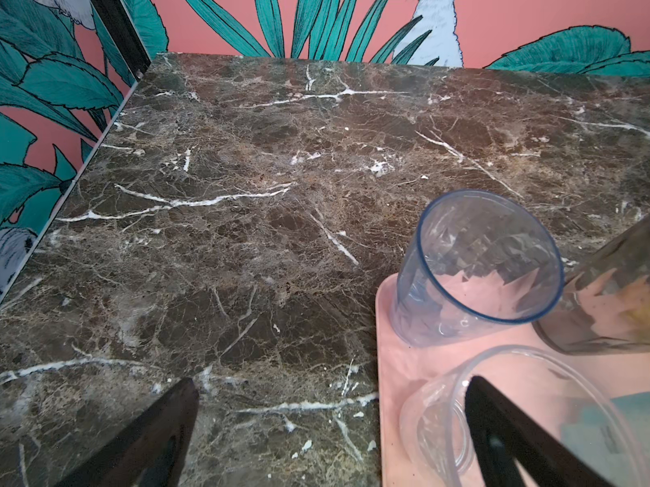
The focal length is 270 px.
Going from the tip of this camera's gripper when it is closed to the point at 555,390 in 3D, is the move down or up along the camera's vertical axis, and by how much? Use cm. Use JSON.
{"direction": "down", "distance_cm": 2.2}

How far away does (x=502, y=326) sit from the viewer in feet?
0.471

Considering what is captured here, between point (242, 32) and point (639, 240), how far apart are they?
0.577 m

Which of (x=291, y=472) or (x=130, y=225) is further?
(x=130, y=225)

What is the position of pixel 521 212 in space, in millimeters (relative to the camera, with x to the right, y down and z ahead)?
(124, -19, 172)

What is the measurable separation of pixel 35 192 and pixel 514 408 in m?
0.538

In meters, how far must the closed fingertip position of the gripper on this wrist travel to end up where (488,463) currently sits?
0.052

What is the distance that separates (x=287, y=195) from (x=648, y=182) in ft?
1.616

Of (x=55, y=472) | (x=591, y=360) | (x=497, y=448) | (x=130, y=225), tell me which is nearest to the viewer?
(x=497, y=448)

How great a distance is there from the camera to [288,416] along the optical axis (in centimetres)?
24.6

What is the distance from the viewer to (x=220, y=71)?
0.477m

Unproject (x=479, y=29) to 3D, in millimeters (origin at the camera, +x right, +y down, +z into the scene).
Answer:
(264, -342, 453)

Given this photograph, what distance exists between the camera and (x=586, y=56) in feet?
1.566

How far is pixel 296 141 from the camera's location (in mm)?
399

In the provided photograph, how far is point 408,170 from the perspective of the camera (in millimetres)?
376

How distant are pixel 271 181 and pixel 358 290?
0.178m

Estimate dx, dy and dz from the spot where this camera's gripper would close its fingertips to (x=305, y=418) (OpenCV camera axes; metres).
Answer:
(-0.017, 0.095, 0.150)

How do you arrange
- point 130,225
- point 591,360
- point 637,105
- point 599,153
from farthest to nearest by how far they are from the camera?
1. point 637,105
2. point 599,153
3. point 130,225
4. point 591,360

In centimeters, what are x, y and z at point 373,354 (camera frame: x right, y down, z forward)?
(4.7, 10.1, 26.9)

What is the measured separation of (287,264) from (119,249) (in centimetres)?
19.4

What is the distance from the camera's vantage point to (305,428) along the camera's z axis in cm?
24.2

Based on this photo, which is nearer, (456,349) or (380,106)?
(456,349)

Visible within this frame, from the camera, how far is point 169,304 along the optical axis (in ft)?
0.952

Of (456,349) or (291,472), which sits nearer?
(291,472)

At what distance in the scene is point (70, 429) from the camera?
0.791 ft

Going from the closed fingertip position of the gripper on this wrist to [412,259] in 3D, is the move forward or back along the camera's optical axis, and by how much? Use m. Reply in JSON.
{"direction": "forward", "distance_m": 0.073}

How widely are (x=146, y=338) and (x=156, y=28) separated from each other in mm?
507
